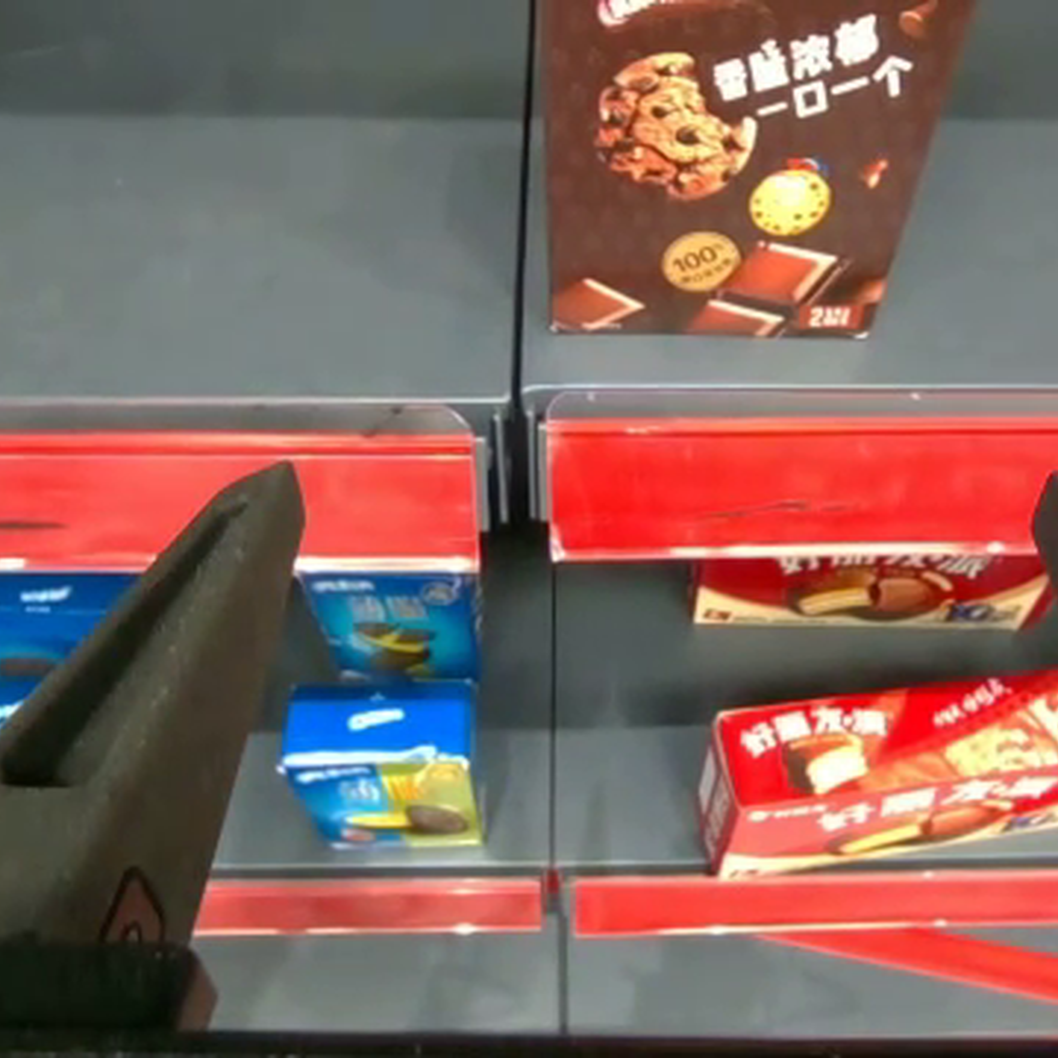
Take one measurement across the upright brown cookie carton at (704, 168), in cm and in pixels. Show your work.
Actual size ~ 9.1 cm
Opposite edges: (548, 168), (924, 168)
Apparent size = 924 - 548 = 376 px
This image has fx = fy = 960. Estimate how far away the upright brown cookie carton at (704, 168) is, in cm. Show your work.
Distance from the camera = focal length * actual size / apparent size = 960 * 9.1 / 376 = 23.2 cm
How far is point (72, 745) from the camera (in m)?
0.081
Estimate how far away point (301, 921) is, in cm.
57.4
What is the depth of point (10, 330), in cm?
27.5
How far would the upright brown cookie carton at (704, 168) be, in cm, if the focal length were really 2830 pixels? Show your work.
Distance from the camera = focal length * actual size / apparent size = 2830 * 9.1 / 376 = 68.5 cm
